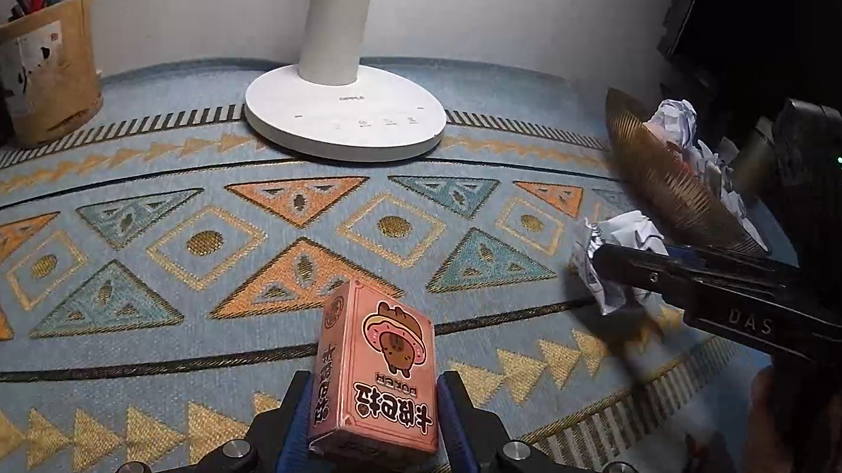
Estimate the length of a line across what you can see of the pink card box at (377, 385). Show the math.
True size: about 5.9 cm
Edge pixels: (369, 465), (387, 294)
Apparent size = sqrt((387 - 369)^2 + (465 - 294)^2) = 172 px
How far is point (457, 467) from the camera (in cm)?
8.2
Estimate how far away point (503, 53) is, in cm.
33.9
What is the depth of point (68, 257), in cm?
14.3
